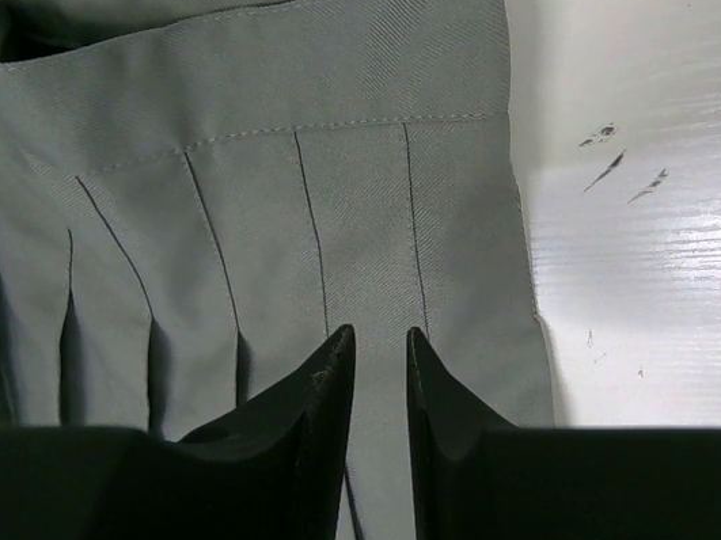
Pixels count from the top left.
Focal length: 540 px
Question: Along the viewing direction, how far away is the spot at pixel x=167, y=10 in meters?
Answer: 0.188 m.

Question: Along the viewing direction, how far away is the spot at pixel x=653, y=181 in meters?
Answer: 0.157 m.

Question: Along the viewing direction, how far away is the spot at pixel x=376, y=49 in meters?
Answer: 0.166 m.

